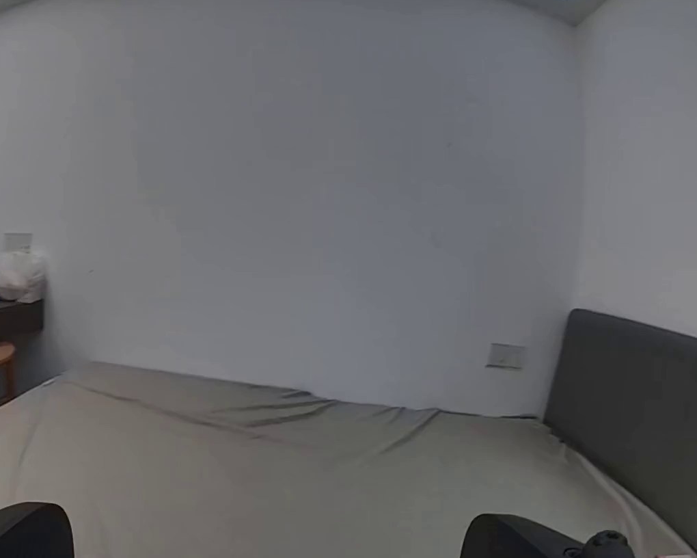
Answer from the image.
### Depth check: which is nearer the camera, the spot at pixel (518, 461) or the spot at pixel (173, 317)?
The spot at pixel (518, 461)

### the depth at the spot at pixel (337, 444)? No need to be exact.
1.1 m

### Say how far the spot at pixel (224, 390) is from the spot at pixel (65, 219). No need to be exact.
1.0 m

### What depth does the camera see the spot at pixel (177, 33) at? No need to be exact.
1.4 m

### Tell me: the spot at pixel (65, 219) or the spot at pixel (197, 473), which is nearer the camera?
The spot at pixel (197, 473)

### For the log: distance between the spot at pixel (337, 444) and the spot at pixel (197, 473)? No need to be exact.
0.4 m

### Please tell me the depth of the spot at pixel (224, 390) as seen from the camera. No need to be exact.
1.3 m

